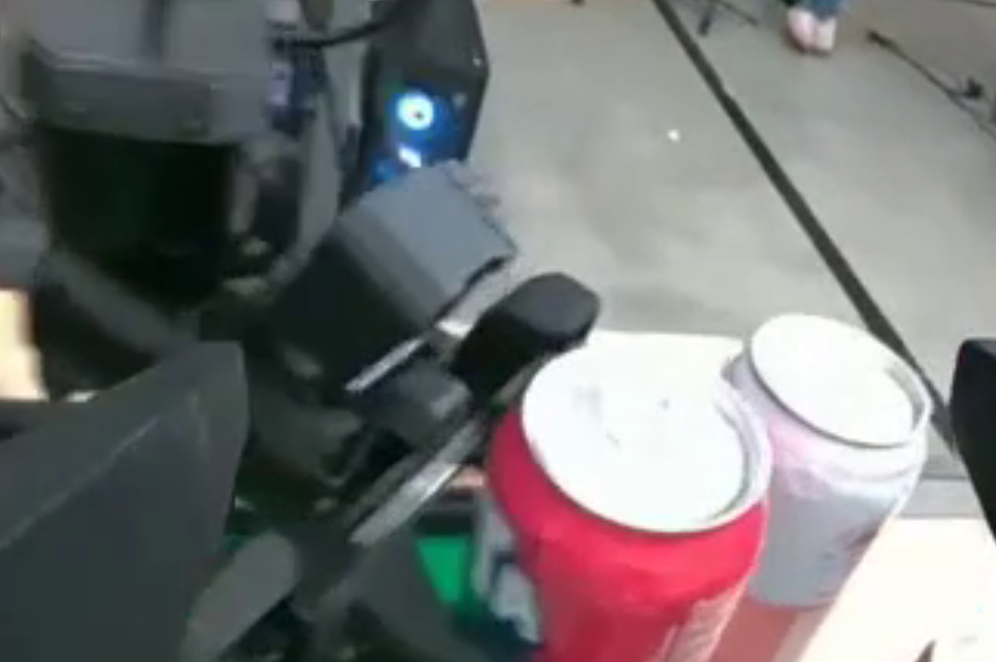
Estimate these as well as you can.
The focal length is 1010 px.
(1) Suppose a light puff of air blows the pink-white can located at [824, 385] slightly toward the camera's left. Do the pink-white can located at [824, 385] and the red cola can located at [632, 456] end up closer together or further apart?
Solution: closer together
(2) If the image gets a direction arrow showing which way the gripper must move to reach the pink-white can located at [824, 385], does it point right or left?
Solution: right
